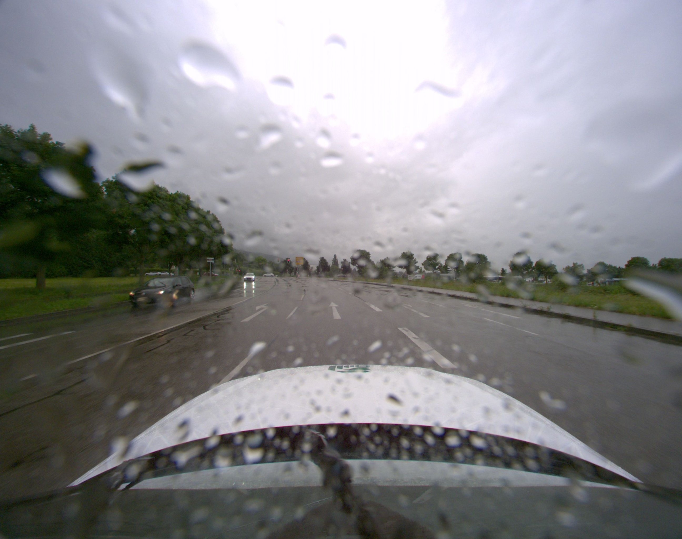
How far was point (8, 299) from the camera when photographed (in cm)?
1298

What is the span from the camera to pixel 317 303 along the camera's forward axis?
13.5 metres

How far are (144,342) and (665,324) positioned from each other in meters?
14.8

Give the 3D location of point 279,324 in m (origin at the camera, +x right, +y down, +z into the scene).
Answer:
(-2.11, 1.76, 8.12)

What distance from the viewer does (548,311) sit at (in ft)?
33.3

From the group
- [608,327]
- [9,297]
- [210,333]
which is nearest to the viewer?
[210,333]

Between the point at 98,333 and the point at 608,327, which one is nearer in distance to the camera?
the point at 98,333

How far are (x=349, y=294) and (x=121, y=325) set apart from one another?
1298 centimetres

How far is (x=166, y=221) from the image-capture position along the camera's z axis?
25641 mm

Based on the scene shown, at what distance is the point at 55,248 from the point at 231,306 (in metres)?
15.2

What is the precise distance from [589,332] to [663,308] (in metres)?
4.01

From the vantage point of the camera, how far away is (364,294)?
61.0ft

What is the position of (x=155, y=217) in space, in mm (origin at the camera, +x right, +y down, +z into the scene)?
(-20497, -5368, 27509)

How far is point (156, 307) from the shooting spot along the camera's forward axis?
13200 mm

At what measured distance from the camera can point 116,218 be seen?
60.3ft

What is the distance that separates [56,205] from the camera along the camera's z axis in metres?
16.2

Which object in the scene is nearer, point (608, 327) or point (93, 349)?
point (93, 349)

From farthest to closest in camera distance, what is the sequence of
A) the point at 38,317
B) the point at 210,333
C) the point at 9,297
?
the point at 9,297 → the point at 38,317 → the point at 210,333

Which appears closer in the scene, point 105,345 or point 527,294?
point 105,345

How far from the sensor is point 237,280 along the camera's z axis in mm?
47758

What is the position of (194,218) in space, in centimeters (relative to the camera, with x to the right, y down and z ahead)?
(-2001, -646, 3384)

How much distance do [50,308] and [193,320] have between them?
6.83 meters

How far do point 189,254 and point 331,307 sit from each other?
31.5m
